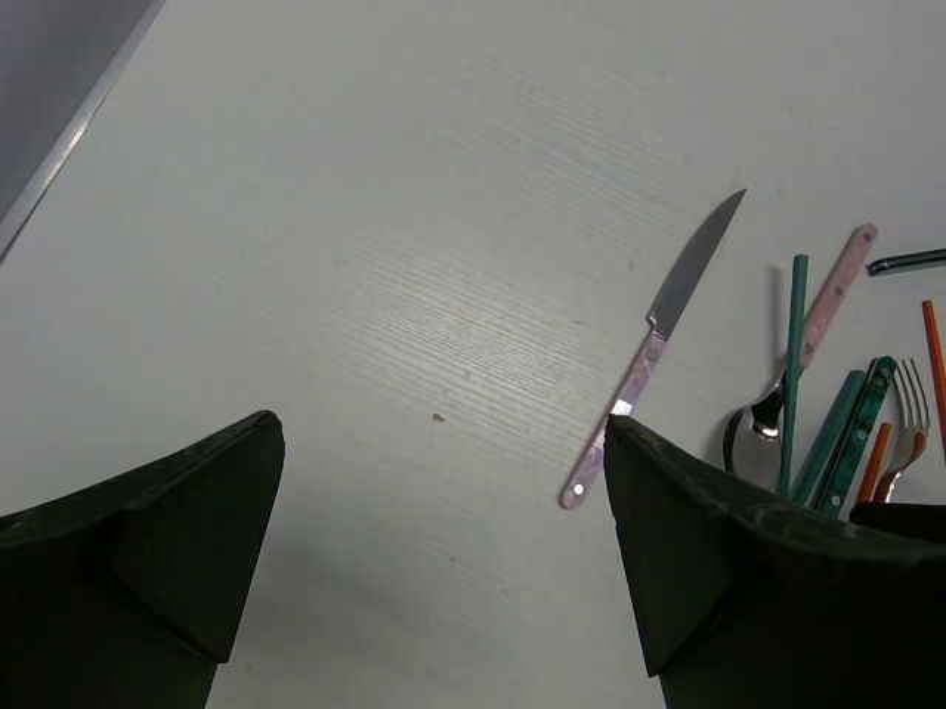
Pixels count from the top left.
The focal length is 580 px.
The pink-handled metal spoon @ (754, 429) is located 26 centimeters from the end effector's fingertips.
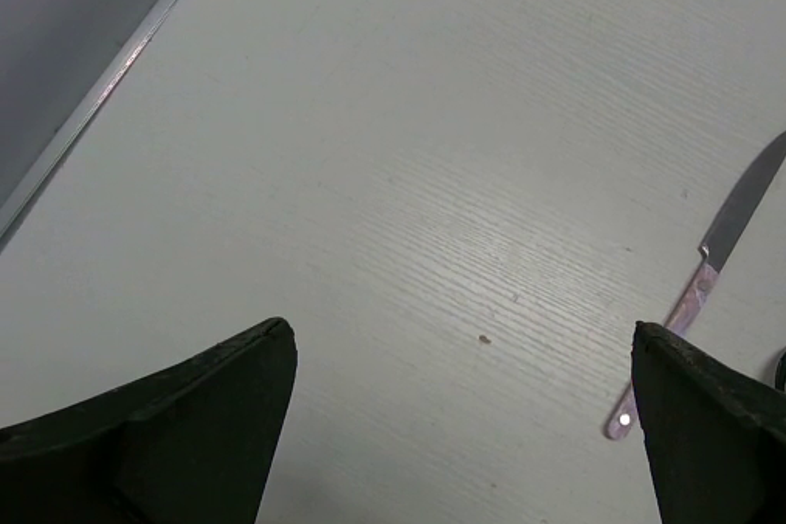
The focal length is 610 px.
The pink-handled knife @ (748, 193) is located 29 centimeters from the end effector's fingertips.
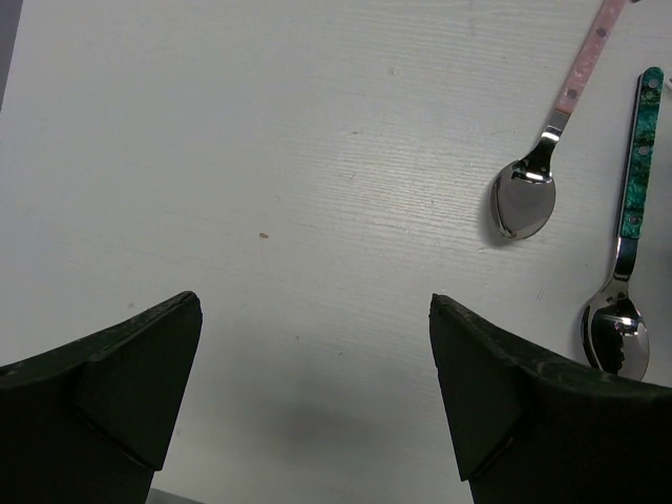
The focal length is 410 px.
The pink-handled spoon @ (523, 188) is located 18 centimeters from the end effector's fingertips.
